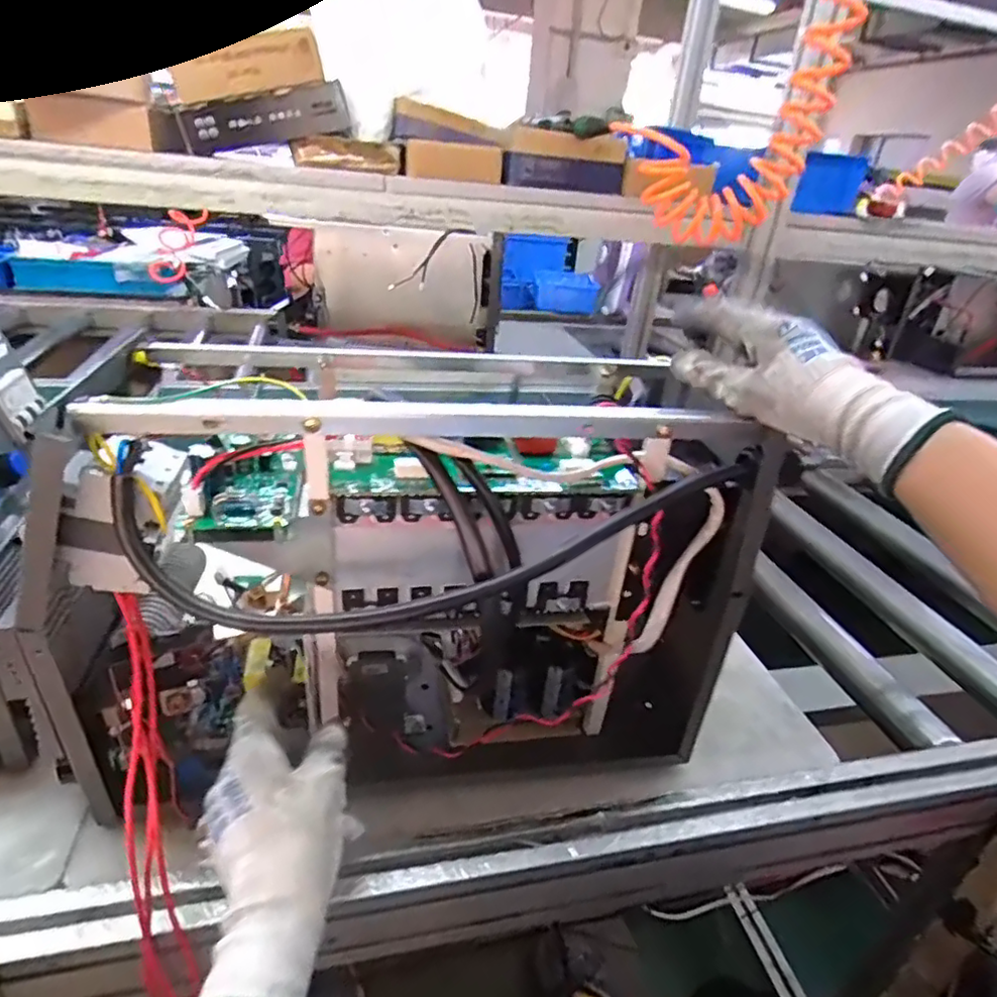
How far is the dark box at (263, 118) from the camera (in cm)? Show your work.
Edge pixels: (152, 135), (348, 107)
Physical size ~ 24.7 cm
Size in pixels = sqrt((348 - 152)**2 + (135 - 107)**2) = 198 px
Focal length ~ 620 px
Depth = focal length * physical size / size in pixels = 620 * 24.7 / 198 = 77.3 cm
